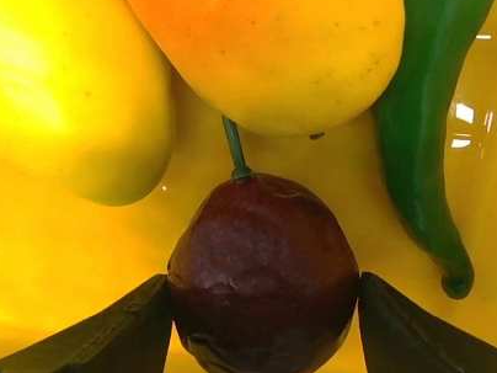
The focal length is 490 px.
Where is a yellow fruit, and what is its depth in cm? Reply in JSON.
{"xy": [276, 17], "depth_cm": 8.7}
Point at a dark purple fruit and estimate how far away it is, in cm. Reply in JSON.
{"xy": [265, 273], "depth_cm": 12.0}
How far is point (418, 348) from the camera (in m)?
0.091
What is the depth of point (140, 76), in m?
0.121
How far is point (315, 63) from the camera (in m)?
0.091
